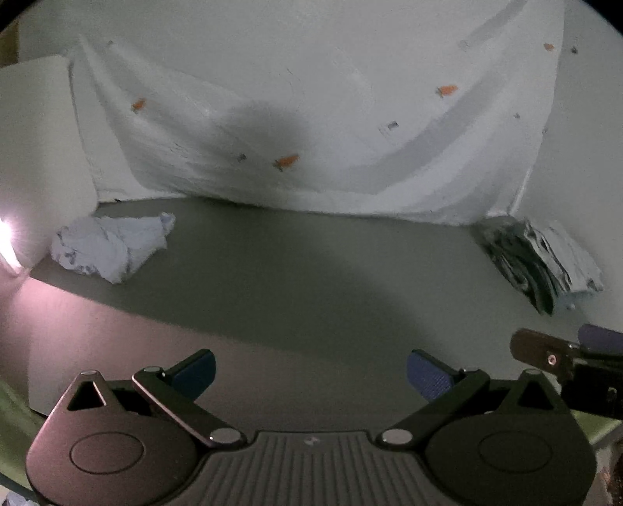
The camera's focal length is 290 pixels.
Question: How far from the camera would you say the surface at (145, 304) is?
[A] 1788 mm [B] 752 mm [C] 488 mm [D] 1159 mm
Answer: C

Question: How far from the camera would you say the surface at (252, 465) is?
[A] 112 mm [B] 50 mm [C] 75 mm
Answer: B

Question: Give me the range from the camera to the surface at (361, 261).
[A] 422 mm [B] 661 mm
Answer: B

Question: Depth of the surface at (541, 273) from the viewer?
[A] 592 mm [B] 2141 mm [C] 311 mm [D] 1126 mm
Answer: A

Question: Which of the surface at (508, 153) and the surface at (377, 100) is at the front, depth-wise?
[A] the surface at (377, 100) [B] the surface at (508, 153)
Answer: A

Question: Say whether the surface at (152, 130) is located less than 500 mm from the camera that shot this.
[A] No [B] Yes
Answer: A

